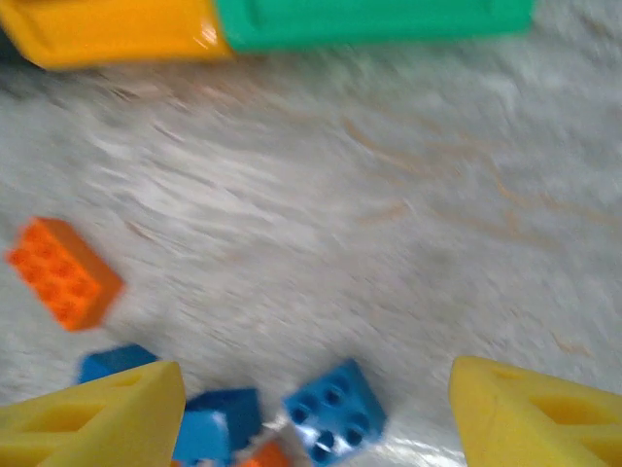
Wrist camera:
Operator: Please estimate how far the green container @ 258,24 lies ahead of the gripper tips along its pointing axis. Use millimetres.
Robot: Roughly 109 millimetres.
Operator: how far left or right do the fingers have to go to be in line with the orange brick @ 54,262
Use millimetres.
Robot: 140 millimetres left.
Operator: The small blue brick @ 337,415: nearer than 40 millimetres to the end effector's fingertips?
Robot: no
Operator: What two moves in the plane perpendicular to the gripper's axis would put the TCP in line with the green container @ 258,24, in millimetres?
Robot: 23 millimetres left and 84 millimetres up should do it.
